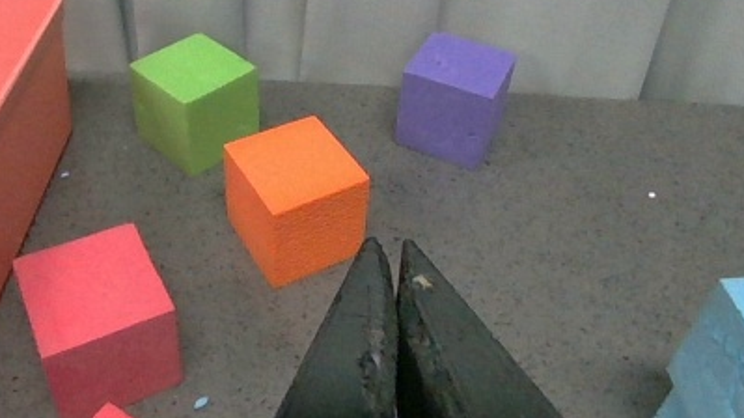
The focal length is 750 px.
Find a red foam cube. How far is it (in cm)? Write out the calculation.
Pixel: (94, 293)
Edge pixels: (77, 239), (130, 404)
Span in pixels = √((130 − 77)² + (404 − 239)²) = 173 px
Physical span ≈ 8.1 cm
Depth = focal length × physical span / span in pixels = 750 × 8.1 / 173 = 35.1 cm
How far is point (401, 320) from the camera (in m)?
0.084
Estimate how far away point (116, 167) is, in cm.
49.5
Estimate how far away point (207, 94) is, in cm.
46.4
